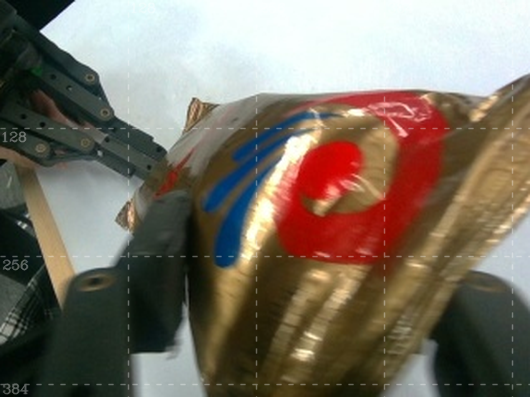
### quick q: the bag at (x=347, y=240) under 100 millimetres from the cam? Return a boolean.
True

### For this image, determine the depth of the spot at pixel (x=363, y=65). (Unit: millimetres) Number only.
203

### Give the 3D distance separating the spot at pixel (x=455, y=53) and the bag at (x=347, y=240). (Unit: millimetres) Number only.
160

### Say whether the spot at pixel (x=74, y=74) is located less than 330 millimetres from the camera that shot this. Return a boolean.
True

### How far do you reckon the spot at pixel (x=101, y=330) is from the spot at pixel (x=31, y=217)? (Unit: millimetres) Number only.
234

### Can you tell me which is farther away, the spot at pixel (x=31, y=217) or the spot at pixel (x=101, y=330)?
spot at pixel (x=31, y=217)

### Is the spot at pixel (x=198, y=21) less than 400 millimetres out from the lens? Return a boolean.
True

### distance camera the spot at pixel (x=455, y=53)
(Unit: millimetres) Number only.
188

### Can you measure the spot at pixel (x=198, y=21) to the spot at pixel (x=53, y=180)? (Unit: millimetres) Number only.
161

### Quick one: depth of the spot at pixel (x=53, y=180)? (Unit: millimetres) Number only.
252

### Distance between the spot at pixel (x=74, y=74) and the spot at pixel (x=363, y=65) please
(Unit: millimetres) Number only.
164

